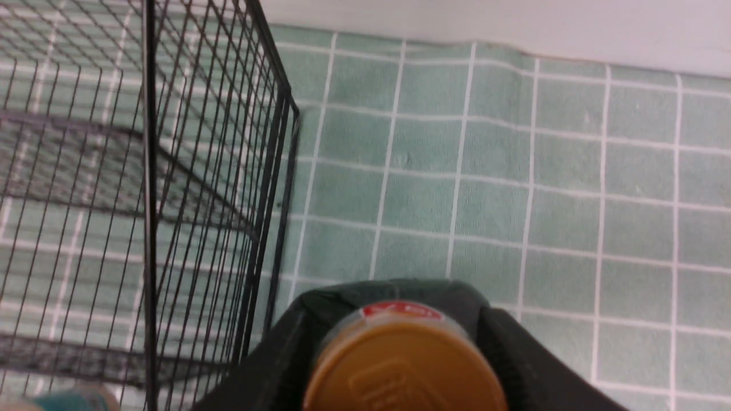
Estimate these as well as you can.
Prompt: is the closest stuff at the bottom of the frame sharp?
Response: no, it's a bit blurry

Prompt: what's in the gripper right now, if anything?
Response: a round object with an orange-brown end

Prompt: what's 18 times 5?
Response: 18 times 5 is 90.

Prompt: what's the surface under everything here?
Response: pale green cloth with a white grid

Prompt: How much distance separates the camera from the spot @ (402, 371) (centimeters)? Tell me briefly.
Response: Looks like 8.0 centimetres.

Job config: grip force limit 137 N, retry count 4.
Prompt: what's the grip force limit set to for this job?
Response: The grip force limit is 137 N.

